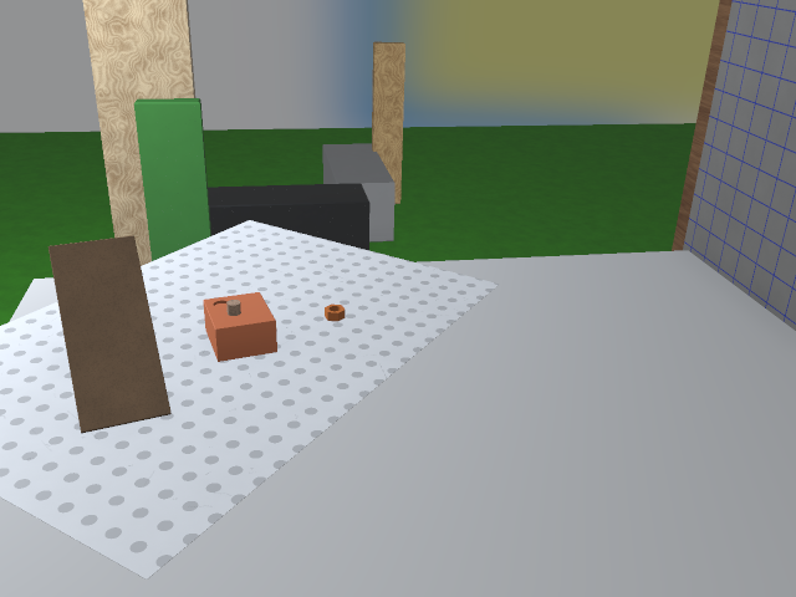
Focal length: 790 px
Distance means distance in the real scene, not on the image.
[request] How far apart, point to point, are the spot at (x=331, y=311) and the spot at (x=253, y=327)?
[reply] 10.4 cm
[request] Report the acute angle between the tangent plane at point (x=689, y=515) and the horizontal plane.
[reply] 0°
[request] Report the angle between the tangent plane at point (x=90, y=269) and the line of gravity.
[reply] 45°
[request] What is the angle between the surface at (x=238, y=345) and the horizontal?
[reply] 90°
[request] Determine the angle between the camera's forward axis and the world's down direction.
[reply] 64°
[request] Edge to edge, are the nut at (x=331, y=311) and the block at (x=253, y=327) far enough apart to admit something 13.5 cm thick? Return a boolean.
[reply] False
